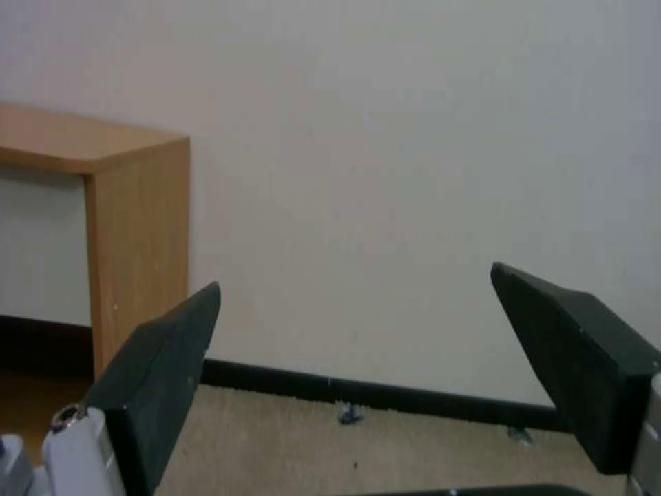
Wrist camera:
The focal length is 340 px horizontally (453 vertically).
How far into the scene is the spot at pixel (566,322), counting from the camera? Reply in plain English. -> Depth: 8.6cm.
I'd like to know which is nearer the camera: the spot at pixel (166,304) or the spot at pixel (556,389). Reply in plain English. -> Looks like the spot at pixel (556,389).
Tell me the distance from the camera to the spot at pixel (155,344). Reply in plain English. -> That's 8.4cm.
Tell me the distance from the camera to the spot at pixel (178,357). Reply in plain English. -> 9.0cm or so.
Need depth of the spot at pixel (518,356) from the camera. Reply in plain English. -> Approximately 79.7cm.
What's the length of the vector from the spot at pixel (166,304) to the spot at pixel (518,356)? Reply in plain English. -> Somewhere around 78.8cm.
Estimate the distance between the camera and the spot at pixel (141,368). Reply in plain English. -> Around 7.7cm.
